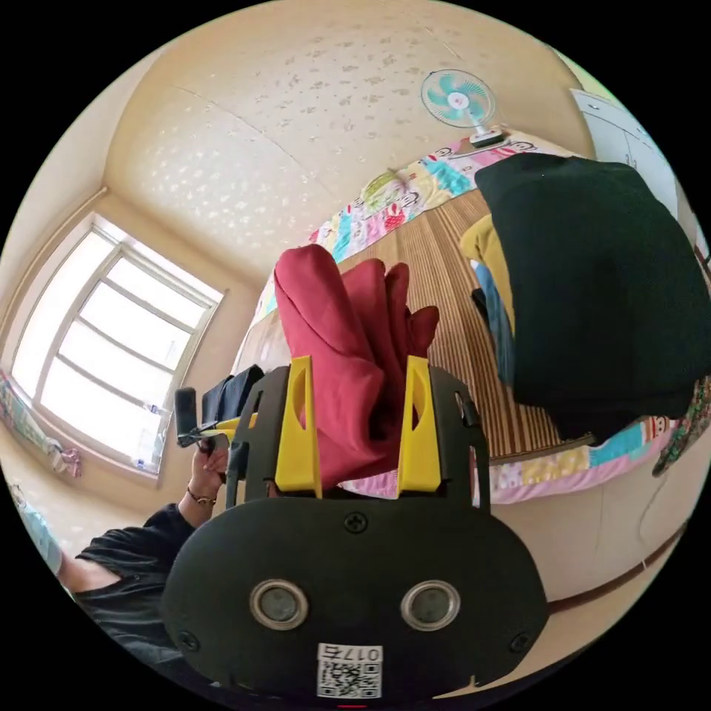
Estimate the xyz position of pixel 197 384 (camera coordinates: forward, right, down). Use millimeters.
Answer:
(1688, -1541, 216)

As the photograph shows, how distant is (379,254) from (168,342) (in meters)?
2.28

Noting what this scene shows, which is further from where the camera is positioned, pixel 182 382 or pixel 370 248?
pixel 182 382

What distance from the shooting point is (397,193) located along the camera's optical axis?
1007 millimetres

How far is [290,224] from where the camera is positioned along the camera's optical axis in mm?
1679

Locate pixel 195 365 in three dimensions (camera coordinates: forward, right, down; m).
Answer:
(1.715, -1.590, 0.028)

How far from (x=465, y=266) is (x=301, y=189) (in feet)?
5.41

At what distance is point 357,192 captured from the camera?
1.38 m

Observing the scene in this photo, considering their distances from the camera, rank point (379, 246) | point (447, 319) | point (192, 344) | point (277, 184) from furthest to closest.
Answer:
point (192, 344)
point (277, 184)
point (379, 246)
point (447, 319)

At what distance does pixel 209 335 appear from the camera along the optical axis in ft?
6.16

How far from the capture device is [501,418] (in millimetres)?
332

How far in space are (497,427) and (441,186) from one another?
1.13 m

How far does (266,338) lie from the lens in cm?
132.4

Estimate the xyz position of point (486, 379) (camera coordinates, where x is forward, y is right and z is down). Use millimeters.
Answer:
(382, 278, 35)

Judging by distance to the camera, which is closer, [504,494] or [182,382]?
[504,494]

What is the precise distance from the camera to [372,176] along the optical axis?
48.82 inches

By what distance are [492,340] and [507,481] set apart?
294 mm

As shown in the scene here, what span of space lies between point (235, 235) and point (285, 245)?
1.933 feet

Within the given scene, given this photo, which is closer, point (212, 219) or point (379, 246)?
point (379, 246)

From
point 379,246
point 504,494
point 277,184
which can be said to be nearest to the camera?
point 504,494

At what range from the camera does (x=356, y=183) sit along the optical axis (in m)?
1.31

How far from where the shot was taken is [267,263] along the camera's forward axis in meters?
2.08

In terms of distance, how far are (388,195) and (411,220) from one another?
45.9cm
